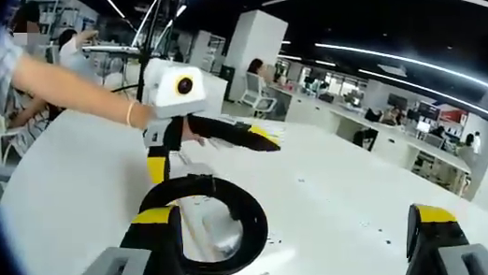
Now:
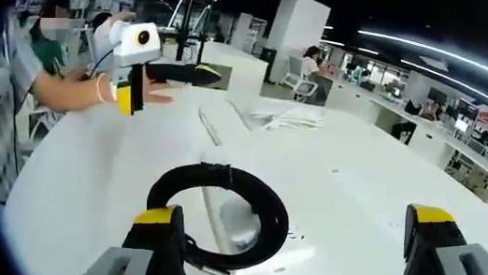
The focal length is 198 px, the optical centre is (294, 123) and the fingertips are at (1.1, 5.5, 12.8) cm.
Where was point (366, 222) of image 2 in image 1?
[340, 225]
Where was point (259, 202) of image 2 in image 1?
[240, 208]
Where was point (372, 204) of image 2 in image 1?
[344, 209]
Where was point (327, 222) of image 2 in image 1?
[302, 227]
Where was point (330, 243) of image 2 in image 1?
[308, 246]
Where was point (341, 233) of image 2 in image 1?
[318, 236]
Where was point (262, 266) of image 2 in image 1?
[247, 270]
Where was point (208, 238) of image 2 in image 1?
[191, 248]
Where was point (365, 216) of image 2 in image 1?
[339, 220]
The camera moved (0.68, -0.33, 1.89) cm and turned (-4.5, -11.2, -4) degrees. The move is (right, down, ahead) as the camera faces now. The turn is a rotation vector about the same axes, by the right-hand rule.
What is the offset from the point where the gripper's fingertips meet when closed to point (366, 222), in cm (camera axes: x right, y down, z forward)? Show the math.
Match in image 1: (340, 225)
Lens distortion: too large to triangulate
Depth by eye ~ 27.3 cm
Right of the camera ~ 11.5 cm
Down from the camera ~ 15.8 cm
From the fingertips = (right, down, depth) - fingertips = (11.5, 15.8, 27.3) - (1.1, 5.5, 12.8) = (10.4, 10.3, 14.5) cm
Would closing now pinch that exact spot? no
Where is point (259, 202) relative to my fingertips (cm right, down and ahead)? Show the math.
Match in image 1: (240, 208)
Lens distortion: too large to triangulate
Depth by eye ~ 11.2 cm
Right of the camera ~ -2.1 cm
Down from the camera ~ 4.8 cm
From the fingertips = (right, down, depth) - fingertips = (-2.1, 4.8, 11.2) - (1.1, 5.5, 12.8) = (-3.2, -0.7, -1.6) cm
Would closing now pinch that exact spot? maybe
